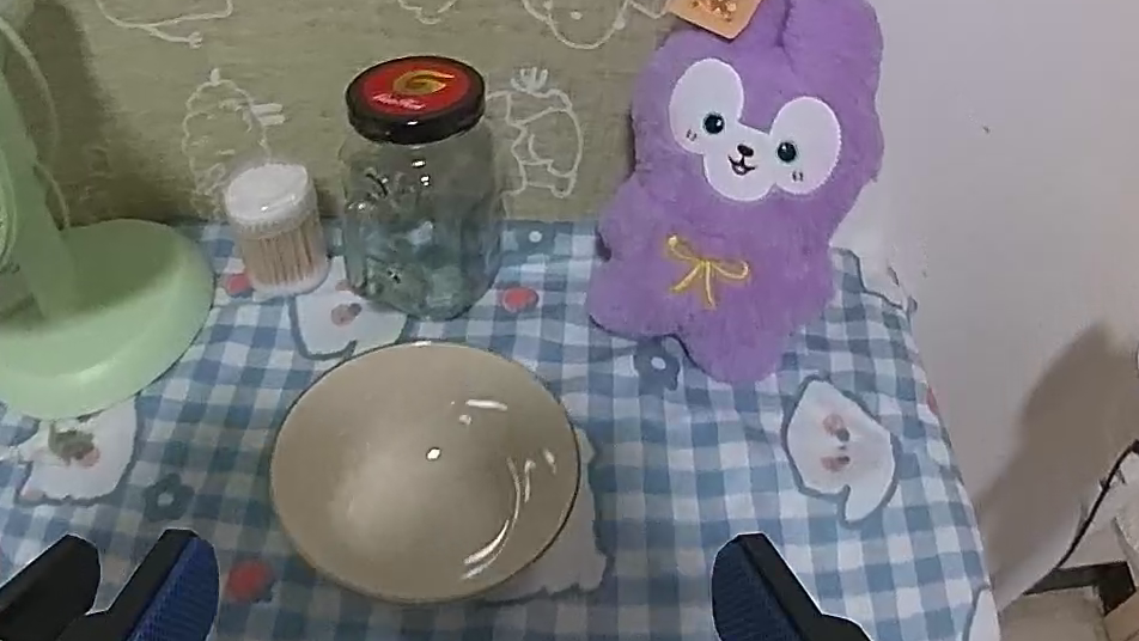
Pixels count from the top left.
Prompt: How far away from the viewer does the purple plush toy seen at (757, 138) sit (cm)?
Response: 33.2 cm from the camera.

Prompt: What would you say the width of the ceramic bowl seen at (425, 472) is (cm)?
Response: About 12.7 cm across.

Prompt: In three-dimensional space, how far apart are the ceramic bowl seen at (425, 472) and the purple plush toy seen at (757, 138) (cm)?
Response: Best guess: 22.9 cm.

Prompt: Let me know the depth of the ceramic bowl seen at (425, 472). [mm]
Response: Somewhere near 341 mm.

